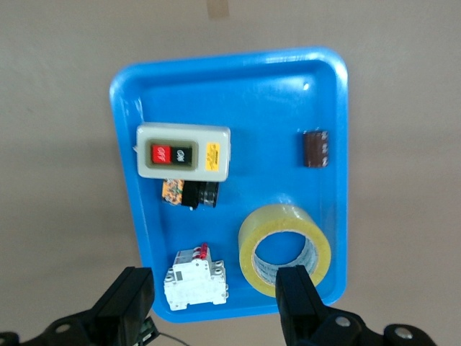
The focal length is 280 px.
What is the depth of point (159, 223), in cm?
36.7
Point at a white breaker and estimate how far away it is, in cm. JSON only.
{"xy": [196, 279], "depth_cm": 35.5}
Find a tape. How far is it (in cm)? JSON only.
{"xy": [272, 219], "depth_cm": 32.9}
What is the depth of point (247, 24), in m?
0.32
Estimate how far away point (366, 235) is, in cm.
39.0
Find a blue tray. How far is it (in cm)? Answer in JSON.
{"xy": [272, 96], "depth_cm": 33.7}
